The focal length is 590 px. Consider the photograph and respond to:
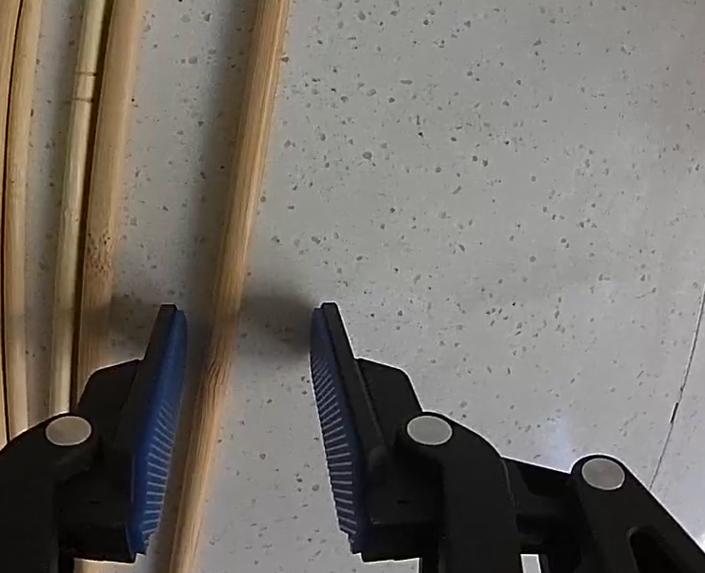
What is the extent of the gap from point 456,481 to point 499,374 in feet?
0.24

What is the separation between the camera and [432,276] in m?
0.14

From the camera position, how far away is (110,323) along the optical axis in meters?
0.12

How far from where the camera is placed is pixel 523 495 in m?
0.08

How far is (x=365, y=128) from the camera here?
12.4 cm

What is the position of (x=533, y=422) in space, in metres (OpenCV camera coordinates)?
(0.050, 0.038, 0.152)

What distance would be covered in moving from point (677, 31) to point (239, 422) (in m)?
0.15

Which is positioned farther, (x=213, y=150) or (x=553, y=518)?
(x=213, y=150)

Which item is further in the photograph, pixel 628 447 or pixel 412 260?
pixel 628 447

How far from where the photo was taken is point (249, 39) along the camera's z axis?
0.12m

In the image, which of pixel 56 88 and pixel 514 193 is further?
pixel 514 193

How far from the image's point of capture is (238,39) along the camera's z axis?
0.377 ft

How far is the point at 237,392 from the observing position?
0.442 ft

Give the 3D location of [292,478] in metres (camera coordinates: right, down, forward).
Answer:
(-0.014, 0.049, 0.143)

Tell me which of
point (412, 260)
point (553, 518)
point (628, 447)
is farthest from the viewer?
point (628, 447)

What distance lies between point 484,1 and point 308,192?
6.1 centimetres

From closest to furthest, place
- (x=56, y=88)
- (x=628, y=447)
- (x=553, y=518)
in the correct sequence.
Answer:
(x=553, y=518) < (x=56, y=88) < (x=628, y=447)

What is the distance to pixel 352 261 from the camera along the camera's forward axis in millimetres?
131

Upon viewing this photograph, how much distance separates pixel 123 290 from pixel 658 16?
0.15 meters

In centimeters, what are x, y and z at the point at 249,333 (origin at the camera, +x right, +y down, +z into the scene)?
(-2.3, 1.1, 13.1)

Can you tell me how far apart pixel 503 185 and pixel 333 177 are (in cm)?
4.1

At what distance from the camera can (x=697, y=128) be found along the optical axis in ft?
0.47

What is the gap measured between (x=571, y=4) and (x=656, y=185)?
5.3 centimetres
